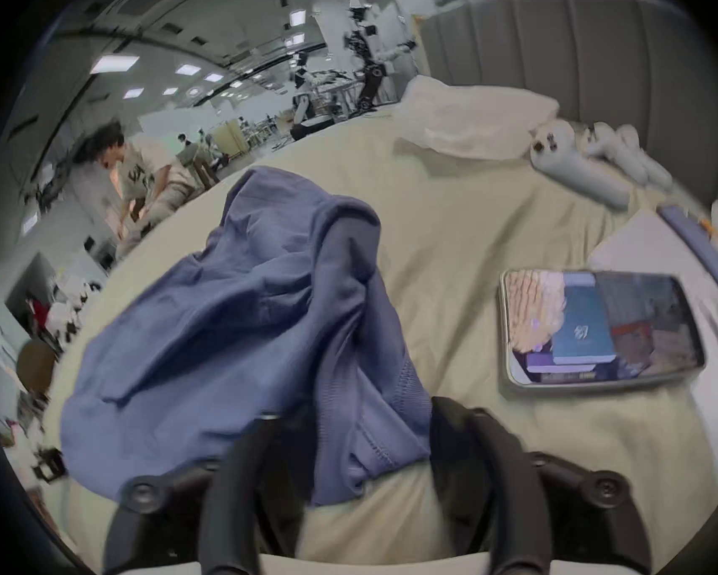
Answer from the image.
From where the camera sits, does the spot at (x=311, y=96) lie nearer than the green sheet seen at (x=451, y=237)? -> nope
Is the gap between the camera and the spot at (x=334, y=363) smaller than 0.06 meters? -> nope
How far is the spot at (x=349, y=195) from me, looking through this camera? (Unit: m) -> I'd estimate 0.23 meters.
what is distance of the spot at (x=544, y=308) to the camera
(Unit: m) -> Estimated at 0.09 meters.
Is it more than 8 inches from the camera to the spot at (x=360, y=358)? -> nope
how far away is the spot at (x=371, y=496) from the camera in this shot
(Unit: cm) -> 7 centimeters, roughly.
